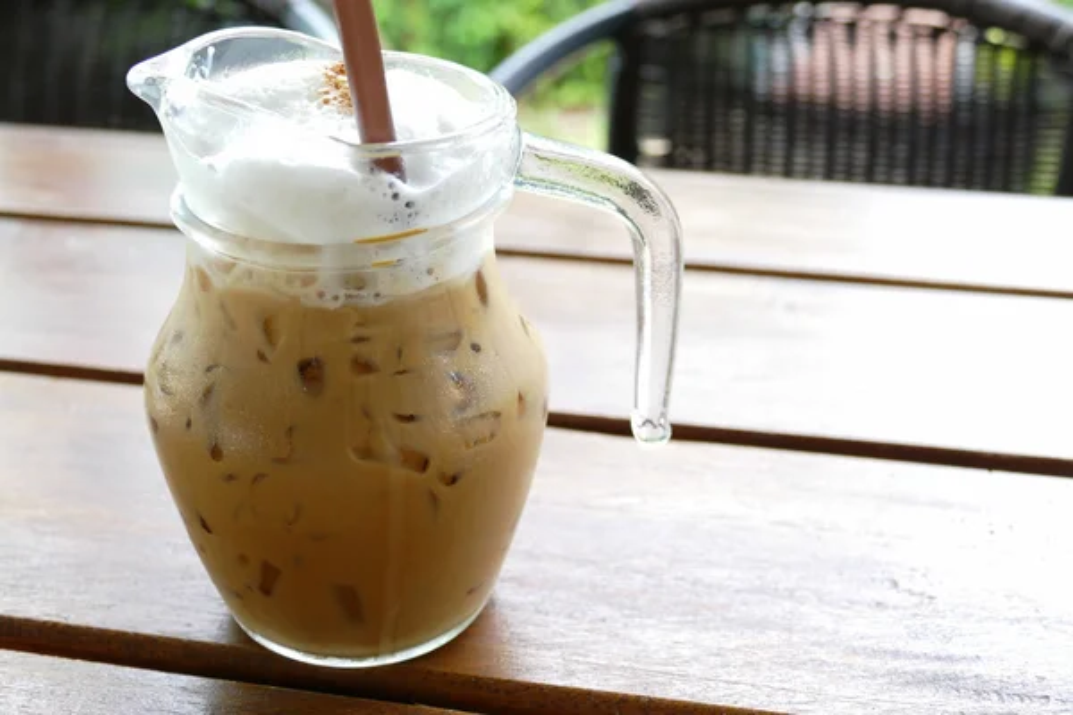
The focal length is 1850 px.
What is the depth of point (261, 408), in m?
0.397
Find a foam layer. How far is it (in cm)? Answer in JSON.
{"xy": [321, 159], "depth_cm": 38.1}
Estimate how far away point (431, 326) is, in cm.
40.2
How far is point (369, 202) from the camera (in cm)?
38.3
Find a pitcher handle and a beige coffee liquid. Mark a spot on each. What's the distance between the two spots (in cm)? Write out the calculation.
Pitcher handle: at (648, 258), depth ≈ 43.7 cm
Beige coffee liquid: at (346, 453), depth ≈ 39.5 cm
Gap in the image plane ≈ 8.0 cm
Depth gap = 43.7 − 39.5 = 4.2 cm
Straight-line distance = √(gap in the image plane² + depth gap²) = √(8.0² + 4.2²) = 9.0 cm
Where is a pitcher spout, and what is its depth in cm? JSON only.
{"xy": [158, 75], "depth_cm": 41.3}
